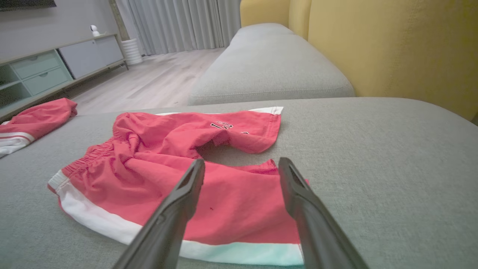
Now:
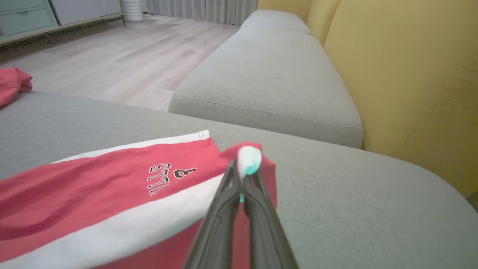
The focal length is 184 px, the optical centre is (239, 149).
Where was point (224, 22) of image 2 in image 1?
[214, 47]
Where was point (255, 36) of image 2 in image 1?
[245, 44]
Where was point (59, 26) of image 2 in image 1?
[74, 80]
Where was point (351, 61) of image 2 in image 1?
[332, 42]
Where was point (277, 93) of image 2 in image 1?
[272, 76]
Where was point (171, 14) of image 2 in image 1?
[166, 51]
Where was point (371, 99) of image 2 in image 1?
[354, 63]
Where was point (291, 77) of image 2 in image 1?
[281, 63]
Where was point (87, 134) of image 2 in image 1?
hidden
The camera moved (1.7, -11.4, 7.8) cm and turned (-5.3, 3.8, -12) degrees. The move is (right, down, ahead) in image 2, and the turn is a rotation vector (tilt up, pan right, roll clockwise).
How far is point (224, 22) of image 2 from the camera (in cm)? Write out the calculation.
Match in image 1: (214, 47)
Lens distortion: small
Without the rotation = (214, 47) rotated by (5.3, -3.8, 12) degrees = (225, 18)
Disparity in y = 18 - 22 = -4 px, too small to triangulate
Depth by eye ≈ 308.7 cm
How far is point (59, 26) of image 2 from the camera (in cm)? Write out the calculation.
Match in image 1: (74, 80)
Lens distortion: too large to triangulate
Depth by eye ≈ 161.6 cm
